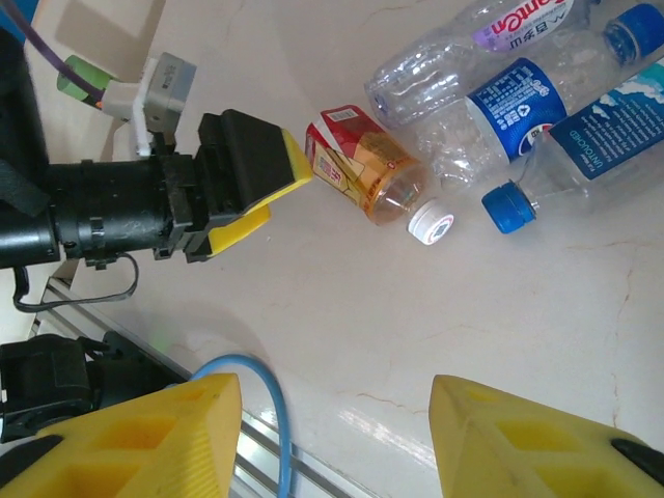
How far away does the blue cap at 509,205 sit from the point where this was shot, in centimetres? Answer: 25.7 cm
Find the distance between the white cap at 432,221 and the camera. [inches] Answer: 11.1 in
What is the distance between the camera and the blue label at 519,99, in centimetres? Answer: 25.1 cm
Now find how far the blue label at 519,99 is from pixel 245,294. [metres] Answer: 0.298 m
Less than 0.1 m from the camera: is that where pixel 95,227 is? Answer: no
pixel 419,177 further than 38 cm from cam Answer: no
